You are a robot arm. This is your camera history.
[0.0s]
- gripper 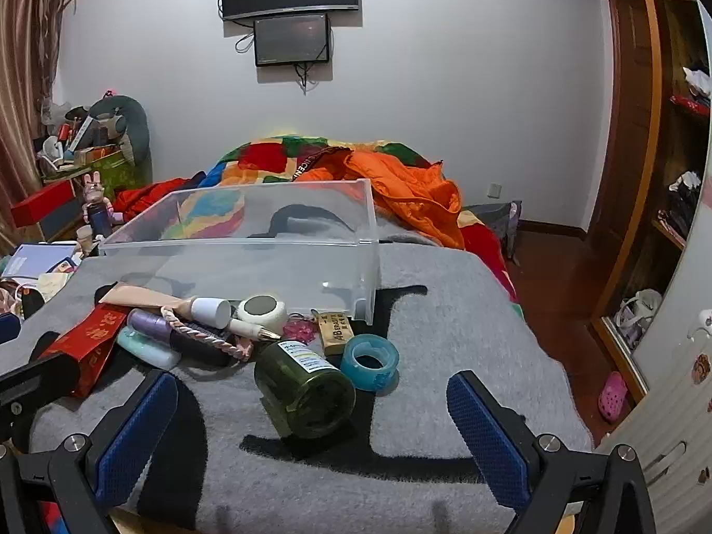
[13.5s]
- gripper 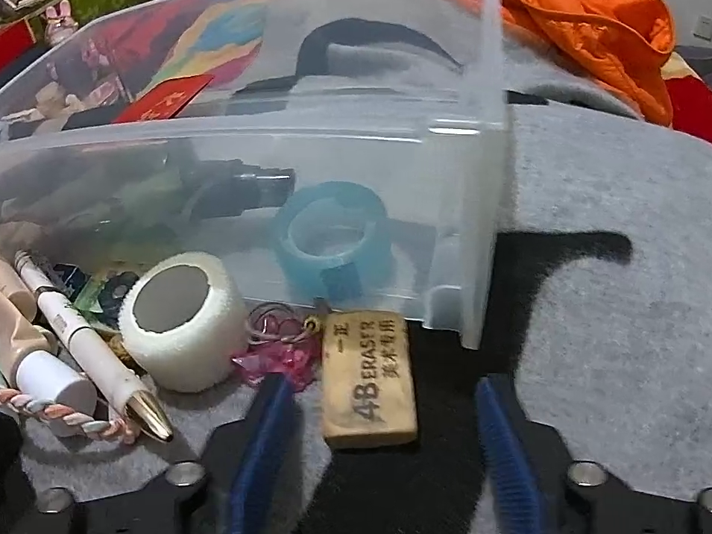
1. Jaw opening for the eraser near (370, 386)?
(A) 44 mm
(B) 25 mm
B
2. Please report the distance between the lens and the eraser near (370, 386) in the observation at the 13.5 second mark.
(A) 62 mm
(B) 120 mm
B
